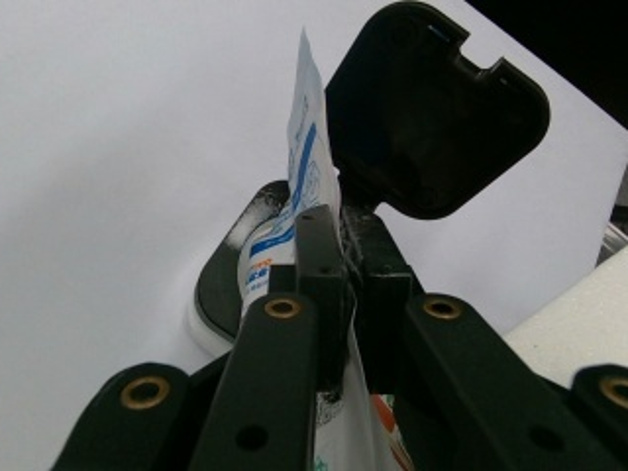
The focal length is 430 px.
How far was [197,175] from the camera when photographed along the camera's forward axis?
262 mm

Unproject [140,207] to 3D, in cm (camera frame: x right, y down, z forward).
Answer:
(-10.1, -1.7, 24.3)

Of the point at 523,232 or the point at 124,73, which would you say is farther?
the point at 523,232

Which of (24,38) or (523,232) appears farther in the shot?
(523,232)

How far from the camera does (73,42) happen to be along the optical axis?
0.26 metres

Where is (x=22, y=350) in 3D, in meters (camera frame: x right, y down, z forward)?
(-0.143, 0.056, 0.200)

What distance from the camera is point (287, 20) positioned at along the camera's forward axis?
0.33m

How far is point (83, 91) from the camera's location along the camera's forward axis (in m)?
0.26

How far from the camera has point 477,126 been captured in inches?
6.08

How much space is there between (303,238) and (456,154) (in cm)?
9.4

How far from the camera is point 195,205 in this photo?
0.838 feet

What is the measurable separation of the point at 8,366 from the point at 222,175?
15.3 cm

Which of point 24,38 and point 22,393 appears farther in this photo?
point 24,38

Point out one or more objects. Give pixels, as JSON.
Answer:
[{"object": "white-and-blue packet", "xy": [305, 187]}]

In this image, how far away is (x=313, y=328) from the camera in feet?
0.23

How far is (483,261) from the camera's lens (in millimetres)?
317

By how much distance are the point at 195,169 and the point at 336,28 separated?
178 mm

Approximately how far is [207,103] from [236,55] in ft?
0.16
